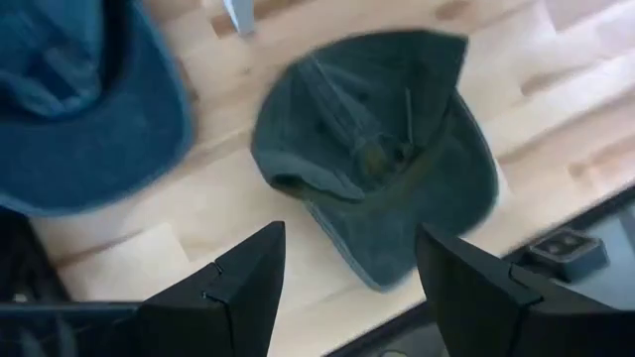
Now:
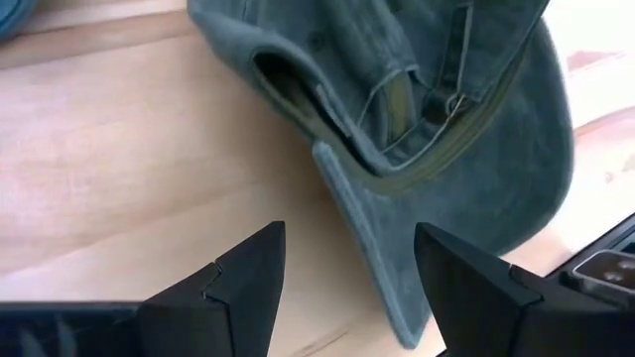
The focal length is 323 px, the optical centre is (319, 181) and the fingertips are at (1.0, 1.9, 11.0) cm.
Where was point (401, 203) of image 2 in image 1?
[377, 215]
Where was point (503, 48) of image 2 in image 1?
[434, 111]
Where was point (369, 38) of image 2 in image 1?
[344, 127]
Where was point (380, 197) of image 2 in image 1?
[358, 215]
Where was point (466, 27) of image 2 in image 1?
[407, 102]
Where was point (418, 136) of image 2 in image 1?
[388, 172]
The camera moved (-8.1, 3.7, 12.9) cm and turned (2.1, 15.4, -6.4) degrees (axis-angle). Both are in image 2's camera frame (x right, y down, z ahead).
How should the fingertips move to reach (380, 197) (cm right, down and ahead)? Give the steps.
In image 1: (358, 215)
Lens distortion: small
Corrected for the turn = (358, 215) rotated by (-2.1, -15.4, 6.4) degrees = (266, 227)
Disparity in x = 266 − 380 = -114 px
Pixels from centre = 266 − 319 = -53 px
Depth = (focal length × move right − pixels from centre × move ahead) ÷ disparity = (323 × (-8.1) − (-53) × 12.9) ÷ (-114) = (-2616.3 − (-683.7)) ÷ (-114) = -1932.6 ÷ (-114) = 17.0 cm
Right of the camera = (x − centre x) × depth ÷ focal length = (380 − 319) × 17.0 ÷ 323 = 3.2 cm
Down from the camera = (y − centre y) × depth ÷ focal length = (197 − 181) × 17.0 ÷ 323 = 0.8 cm
Offset = (right, down, depth) − fingertips = (3.2, 0.8, 17.0) − (1.0, 1.9, 11.0) = (2.2, -1.1, 6.0) cm
Between the fingers? no
